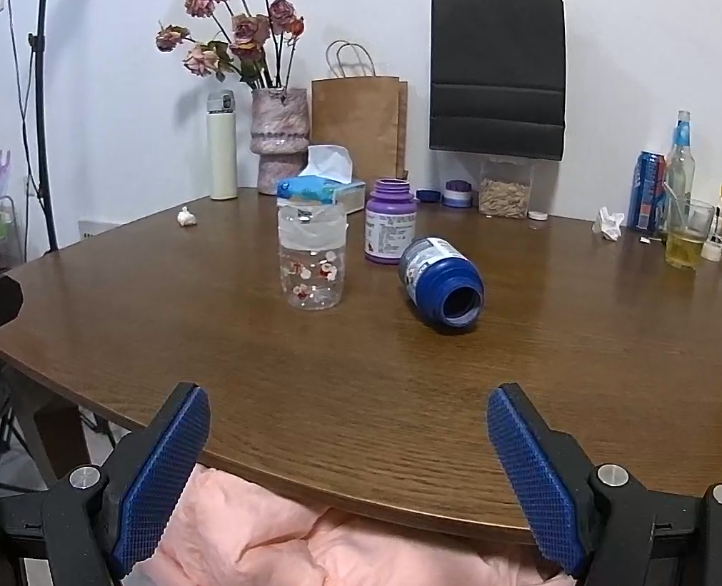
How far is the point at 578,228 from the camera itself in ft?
2.468

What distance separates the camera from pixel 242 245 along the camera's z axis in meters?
0.599

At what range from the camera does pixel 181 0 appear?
911 millimetres

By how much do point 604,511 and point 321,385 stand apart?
25.1 cm

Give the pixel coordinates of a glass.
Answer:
(686, 234)

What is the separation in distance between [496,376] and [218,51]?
0.880 m

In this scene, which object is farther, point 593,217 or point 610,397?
point 593,217

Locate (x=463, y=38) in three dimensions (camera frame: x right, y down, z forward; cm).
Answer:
(18.7, -45.4, 67.8)

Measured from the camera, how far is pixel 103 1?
3.196 feet

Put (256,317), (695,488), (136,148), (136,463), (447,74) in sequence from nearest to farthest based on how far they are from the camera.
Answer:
(136,463), (695,488), (256,317), (447,74), (136,148)

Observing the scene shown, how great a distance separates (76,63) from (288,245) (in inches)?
52.44

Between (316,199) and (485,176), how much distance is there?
324 millimetres

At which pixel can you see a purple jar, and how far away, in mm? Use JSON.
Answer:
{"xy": [390, 220], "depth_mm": 513}

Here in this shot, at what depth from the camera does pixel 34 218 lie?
1420mm

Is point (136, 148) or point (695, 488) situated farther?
point (136, 148)

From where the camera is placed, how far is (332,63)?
874 mm

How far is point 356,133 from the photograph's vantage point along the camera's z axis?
0.865m

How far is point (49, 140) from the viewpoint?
1241mm

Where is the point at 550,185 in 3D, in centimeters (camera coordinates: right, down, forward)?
(39.3, -21.7, 83.0)
